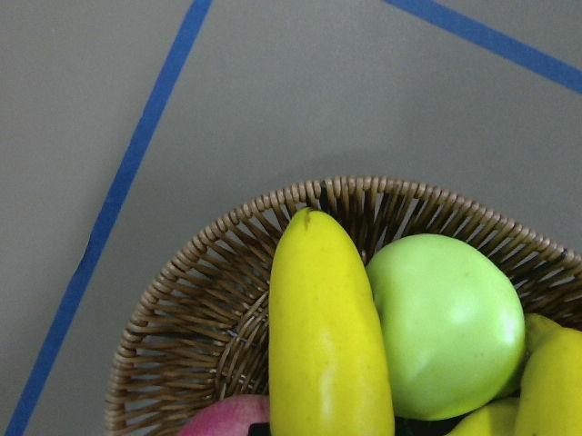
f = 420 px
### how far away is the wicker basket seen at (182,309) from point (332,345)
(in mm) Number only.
100

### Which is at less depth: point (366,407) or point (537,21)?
point (366,407)

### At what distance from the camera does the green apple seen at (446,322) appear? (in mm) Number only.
147

